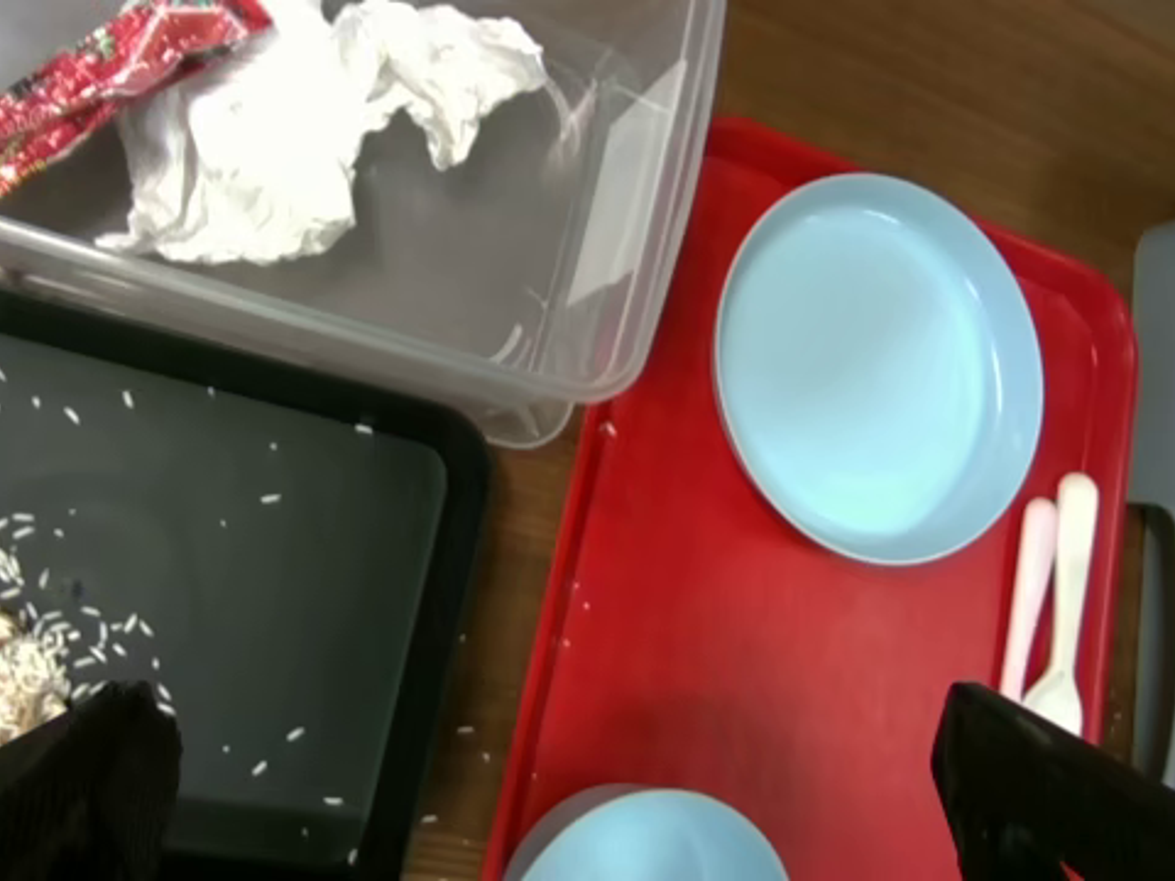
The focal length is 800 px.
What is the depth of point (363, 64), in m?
0.30
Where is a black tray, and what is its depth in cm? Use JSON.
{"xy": [297, 595], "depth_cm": 30.3}
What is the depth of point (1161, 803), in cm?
6.4
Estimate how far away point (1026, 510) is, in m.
0.41
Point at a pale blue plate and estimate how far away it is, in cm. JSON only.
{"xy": [880, 380], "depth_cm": 39.0}
